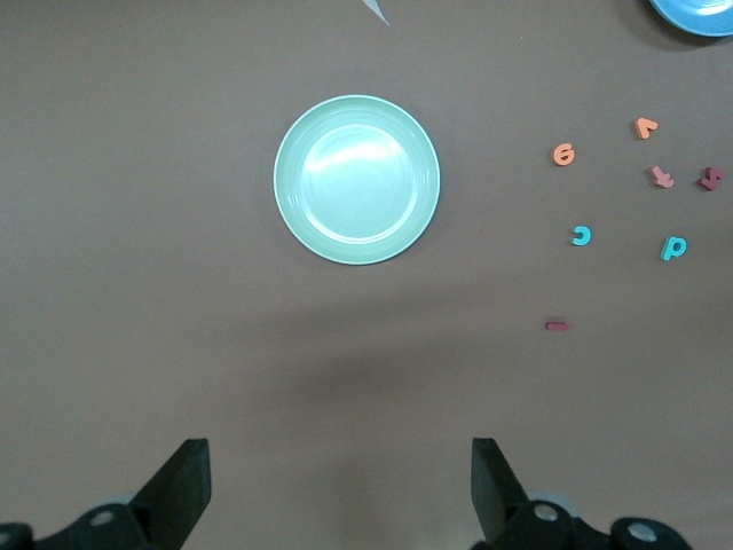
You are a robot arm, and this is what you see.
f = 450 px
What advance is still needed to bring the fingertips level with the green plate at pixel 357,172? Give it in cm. Roughly 39.6 centimeters.
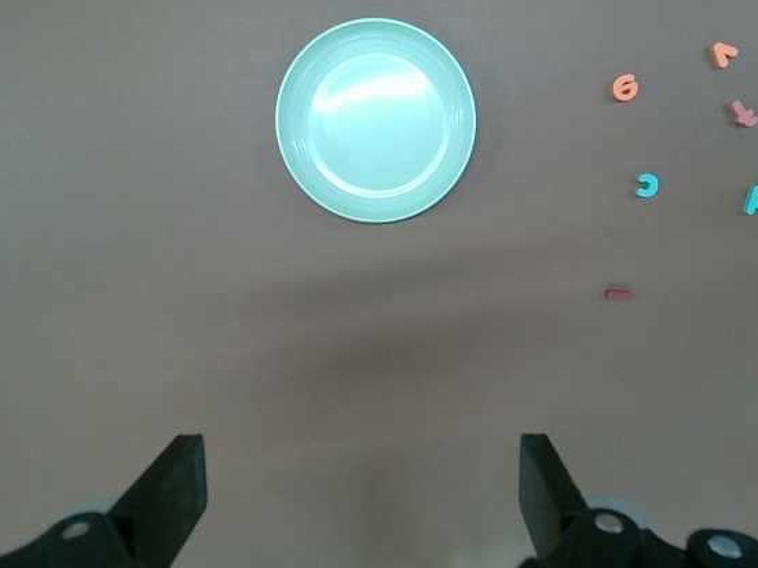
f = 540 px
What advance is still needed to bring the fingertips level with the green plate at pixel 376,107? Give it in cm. Roughly 39.4 centimeters.
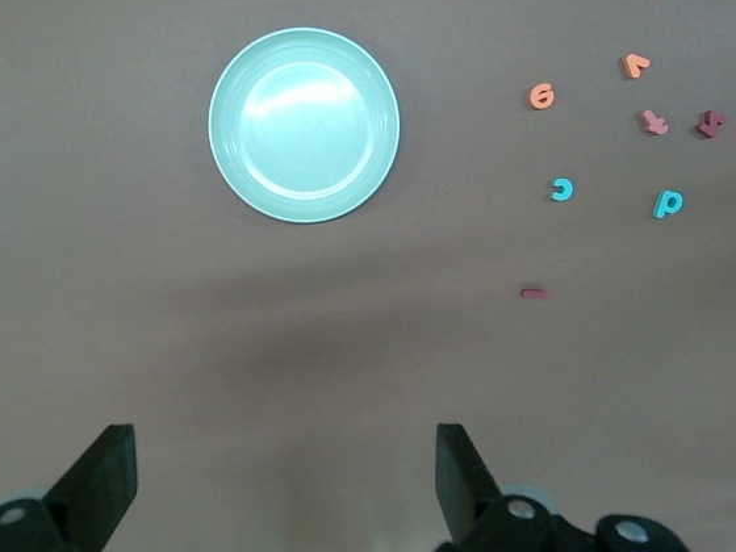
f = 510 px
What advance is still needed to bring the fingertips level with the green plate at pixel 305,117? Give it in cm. Roughly 39.5 centimeters.
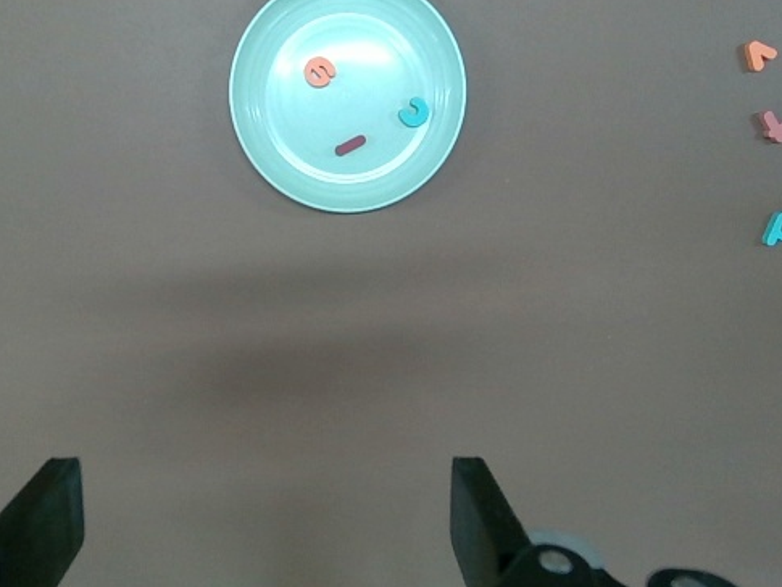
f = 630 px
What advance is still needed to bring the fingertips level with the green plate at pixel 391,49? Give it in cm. Roughly 38.8 centimeters.
